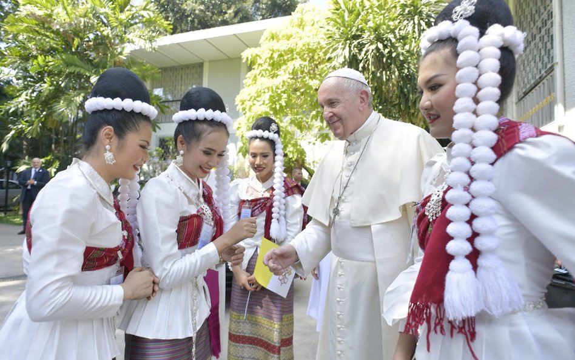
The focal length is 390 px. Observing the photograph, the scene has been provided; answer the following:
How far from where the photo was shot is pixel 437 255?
113 centimetres

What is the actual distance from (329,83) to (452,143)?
1.17m

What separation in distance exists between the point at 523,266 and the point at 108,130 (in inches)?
61.8

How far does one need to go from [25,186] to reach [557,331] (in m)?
11.8

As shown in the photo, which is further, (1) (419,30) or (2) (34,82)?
(2) (34,82)

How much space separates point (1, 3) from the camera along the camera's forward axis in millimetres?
13406

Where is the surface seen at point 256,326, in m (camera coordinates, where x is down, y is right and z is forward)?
(1.20, -0.25, 3.22)

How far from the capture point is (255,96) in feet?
29.1

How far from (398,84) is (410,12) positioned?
4.79ft

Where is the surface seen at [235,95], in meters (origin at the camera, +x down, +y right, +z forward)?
(-3.29, -2.01, 15.23)

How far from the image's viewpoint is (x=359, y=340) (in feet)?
7.06

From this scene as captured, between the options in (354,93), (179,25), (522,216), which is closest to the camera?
(522,216)

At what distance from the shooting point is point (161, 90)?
1667cm

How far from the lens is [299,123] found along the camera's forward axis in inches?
350

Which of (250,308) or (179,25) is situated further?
(179,25)

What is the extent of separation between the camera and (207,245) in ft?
6.35

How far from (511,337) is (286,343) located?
2337 mm

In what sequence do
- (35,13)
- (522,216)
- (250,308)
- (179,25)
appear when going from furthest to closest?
(179,25) > (35,13) > (250,308) > (522,216)

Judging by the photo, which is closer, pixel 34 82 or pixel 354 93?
pixel 354 93

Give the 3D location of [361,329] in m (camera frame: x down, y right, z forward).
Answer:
(0.82, 0.41, 2.15)

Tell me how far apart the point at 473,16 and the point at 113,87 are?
143 centimetres

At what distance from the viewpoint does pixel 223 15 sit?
20297 mm

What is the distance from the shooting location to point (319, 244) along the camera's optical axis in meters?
2.44
